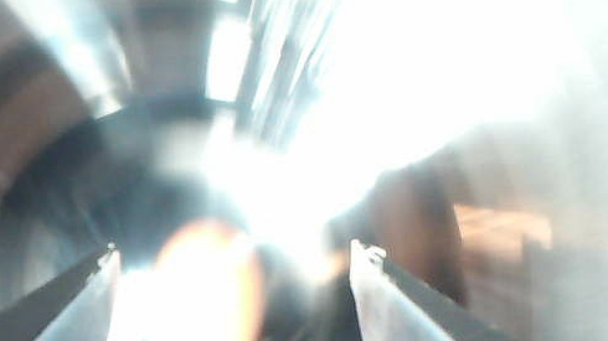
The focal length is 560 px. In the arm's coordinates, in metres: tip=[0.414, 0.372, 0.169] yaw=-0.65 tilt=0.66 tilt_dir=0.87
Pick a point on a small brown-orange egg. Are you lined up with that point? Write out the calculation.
Small brown-orange egg: pixel (206, 299)
Spot straight below the gripper: (231, 285)
Error right in the picture ≈ -0.011 m
Error up in the picture ≈ -0.006 m
Picture right, in the arm's axes = (cos(yaw), sin(yaw)) = (cos(-0.65), sin(-0.65)) = (0.796, -0.605)
Picture up, in the arm's axes = (-sin(yaw), cos(yaw)) = (0.605, 0.796)
Move = error right * picture right + error up * picture up = -0.011 * (0.796, -0.605) + (-0.006) * (0.605, 0.796) = (-0.012, 0.002) m
New position = tip + move = (0.414, 0.372) + (-0.012, 0.002) = (0.402, 0.374) m
Distance to move = sqrt((-0.012)^2 + 0.002^2) = 0.012 m
Lined up (within 0.02 m)? 0.012 < 0.02, so yes
